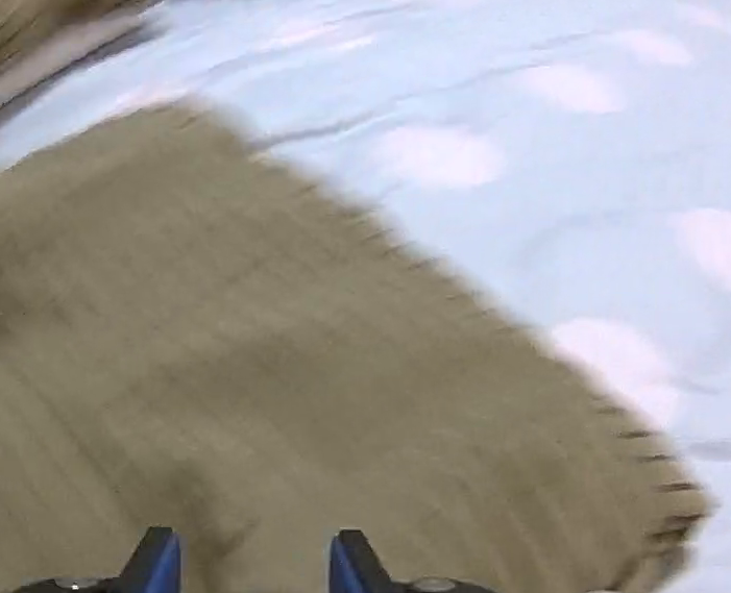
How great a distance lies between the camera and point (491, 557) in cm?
22.7

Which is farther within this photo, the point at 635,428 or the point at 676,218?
the point at 676,218

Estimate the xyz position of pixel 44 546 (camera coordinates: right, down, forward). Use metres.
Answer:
(-0.103, 0.081, 0.230)

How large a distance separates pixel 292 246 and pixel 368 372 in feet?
0.243

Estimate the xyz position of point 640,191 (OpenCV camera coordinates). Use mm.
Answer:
(156, -60, 423)

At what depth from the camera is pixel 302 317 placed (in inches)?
11.82

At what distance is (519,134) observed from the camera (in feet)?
1.493

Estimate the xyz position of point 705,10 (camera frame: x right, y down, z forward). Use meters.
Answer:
(0.328, -0.271, 0.663)

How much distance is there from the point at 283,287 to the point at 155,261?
5.8cm

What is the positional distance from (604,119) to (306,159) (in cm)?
19.7

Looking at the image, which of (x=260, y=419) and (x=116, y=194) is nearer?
(x=260, y=419)

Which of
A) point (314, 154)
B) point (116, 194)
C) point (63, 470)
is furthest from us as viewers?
point (314, 154)

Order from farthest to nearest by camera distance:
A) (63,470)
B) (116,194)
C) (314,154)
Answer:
1. (314,154)
2. (116,194)
3. (63,470)

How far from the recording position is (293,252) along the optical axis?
1.074ft

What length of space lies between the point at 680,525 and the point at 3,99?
1.501ft

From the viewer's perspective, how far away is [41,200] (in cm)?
34.2

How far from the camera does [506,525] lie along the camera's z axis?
235 millimetres

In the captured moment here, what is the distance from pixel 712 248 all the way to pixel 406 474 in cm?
24.1

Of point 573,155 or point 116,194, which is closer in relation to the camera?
point 116,194

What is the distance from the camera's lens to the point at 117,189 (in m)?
0.351

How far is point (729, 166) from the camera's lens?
455 mm

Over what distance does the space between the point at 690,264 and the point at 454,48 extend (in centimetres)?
24.6

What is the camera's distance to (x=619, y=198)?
416mm
